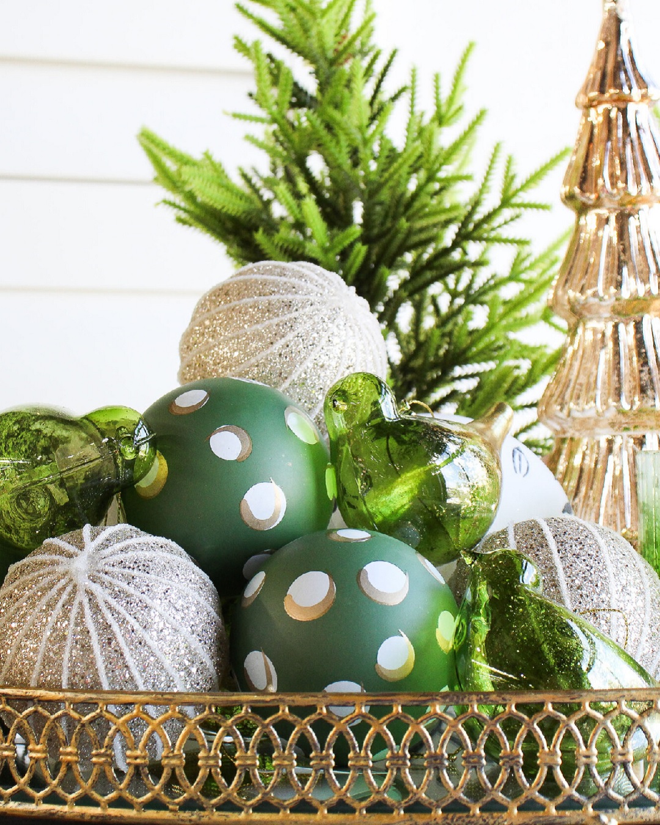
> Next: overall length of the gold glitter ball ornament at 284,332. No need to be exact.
about 4 inches
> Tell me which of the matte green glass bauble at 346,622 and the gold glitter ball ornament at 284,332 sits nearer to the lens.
the matte green glass bauble
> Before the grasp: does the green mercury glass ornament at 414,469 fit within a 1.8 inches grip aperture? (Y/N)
N
